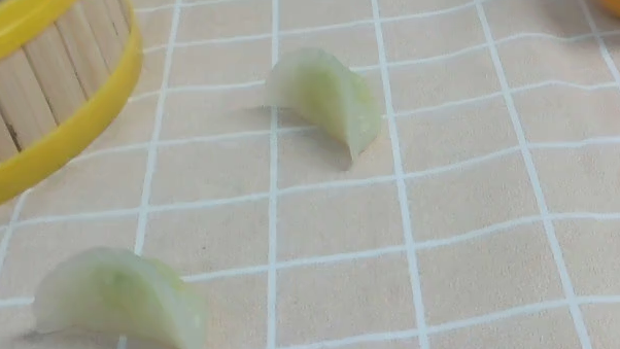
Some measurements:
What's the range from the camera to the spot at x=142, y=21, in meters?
0.476 m
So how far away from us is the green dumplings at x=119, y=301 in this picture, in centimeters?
30.2 cm
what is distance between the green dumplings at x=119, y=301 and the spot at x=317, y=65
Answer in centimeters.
12.3 cm
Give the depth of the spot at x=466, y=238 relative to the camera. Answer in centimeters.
31.8 cm
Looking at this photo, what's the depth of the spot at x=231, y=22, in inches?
18.1 in
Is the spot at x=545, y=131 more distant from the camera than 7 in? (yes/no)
yes
